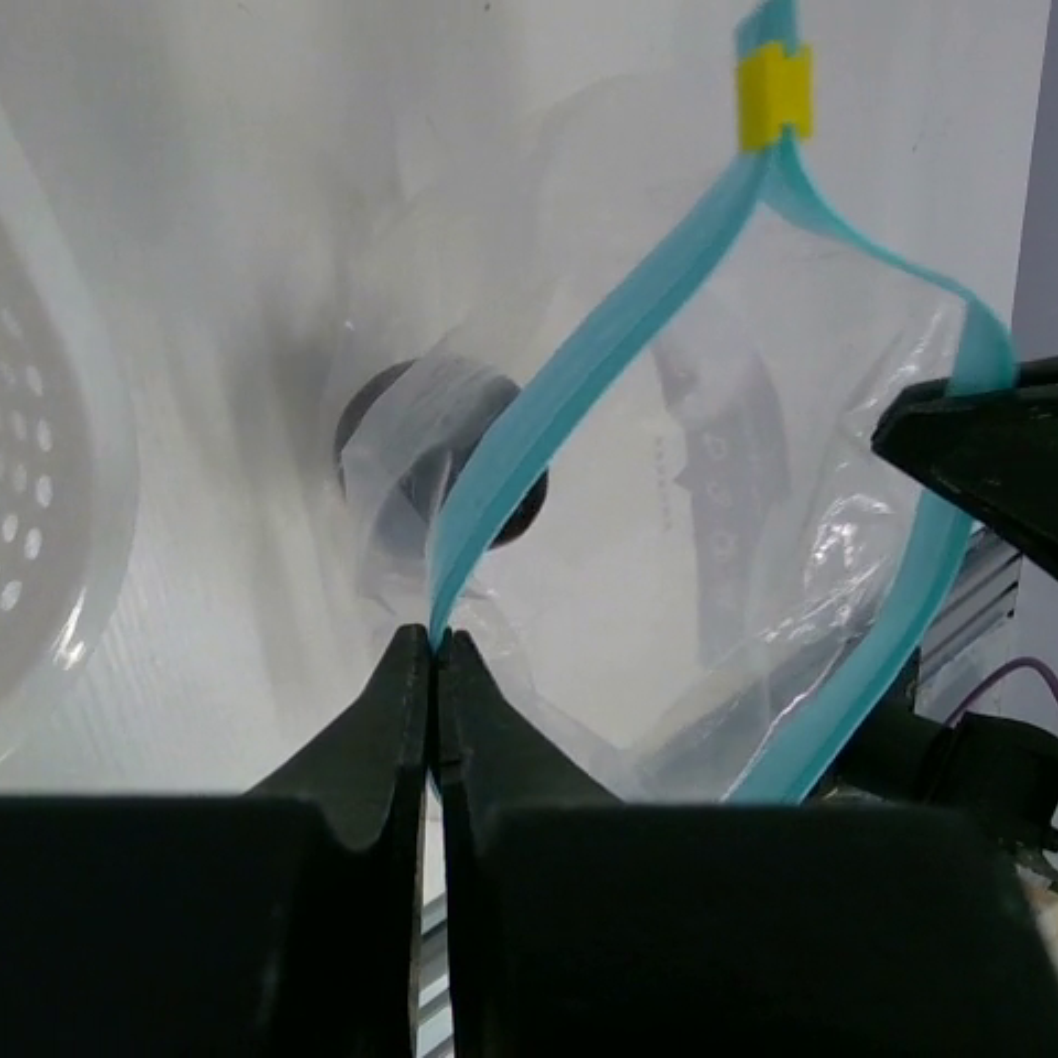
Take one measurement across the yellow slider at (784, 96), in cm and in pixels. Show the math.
True size ≈ 1.2 cm
Opposite edges: (739, 96), (812, 96)
Size in pixels = 812 - 739 = 73 px
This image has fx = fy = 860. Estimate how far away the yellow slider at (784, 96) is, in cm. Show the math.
Distance from the camera = focal length * true size / size in pixels = 860 * 1.2 / 73 = 14.1 cm
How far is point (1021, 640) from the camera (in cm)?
79.9
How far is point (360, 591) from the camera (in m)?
0.32
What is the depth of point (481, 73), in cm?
30.6
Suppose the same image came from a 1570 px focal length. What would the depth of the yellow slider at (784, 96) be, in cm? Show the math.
Distance from the camera = focal length * true size / size in pixels = 1570 * 1.2 / 73 = 25.8 cm
